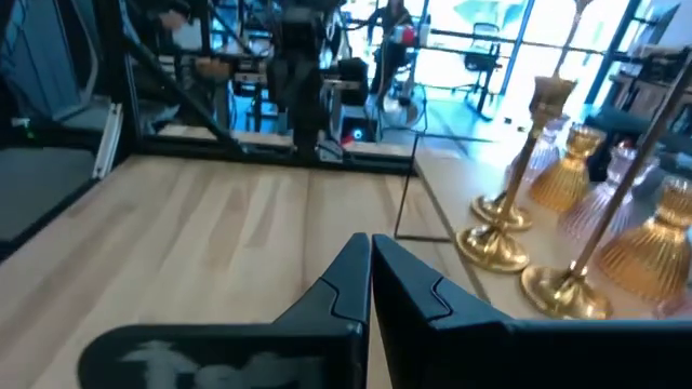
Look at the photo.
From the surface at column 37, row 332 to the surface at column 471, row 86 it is 4914 mm.
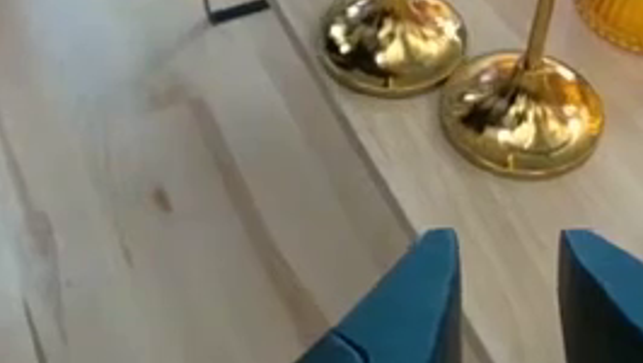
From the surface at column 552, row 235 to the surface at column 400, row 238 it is 178 mm.
